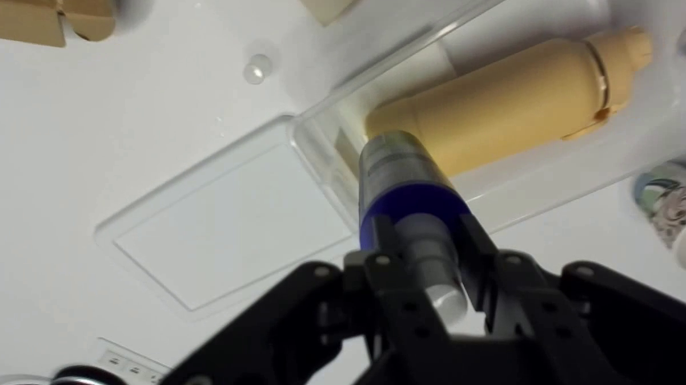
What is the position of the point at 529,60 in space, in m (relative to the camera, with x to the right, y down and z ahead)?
(0.166, -0.118, 0.374)

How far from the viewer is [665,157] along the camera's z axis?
18.73 inches

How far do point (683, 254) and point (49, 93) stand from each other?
70.1cm

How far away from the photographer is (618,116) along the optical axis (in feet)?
1.488

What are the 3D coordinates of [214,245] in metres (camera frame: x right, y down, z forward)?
(-0.174, 0.072, 0.568)

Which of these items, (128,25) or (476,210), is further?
(476,210)

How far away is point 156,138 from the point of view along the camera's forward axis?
492 mm

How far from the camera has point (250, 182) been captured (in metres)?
0.511

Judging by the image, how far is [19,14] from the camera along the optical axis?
374 millimetres

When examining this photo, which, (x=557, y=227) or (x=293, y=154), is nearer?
(x=293, y=154)

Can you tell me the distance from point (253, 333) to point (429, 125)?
1.049 ft

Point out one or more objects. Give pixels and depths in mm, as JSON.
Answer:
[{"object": "box", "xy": [389, 63], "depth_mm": 431}]

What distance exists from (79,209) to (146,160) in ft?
0.428

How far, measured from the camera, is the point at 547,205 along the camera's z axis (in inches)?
20.39

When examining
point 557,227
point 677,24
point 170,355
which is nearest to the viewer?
point 677,24

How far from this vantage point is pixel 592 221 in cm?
52.9

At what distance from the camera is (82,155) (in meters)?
0.505

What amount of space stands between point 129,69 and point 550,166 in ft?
1.581
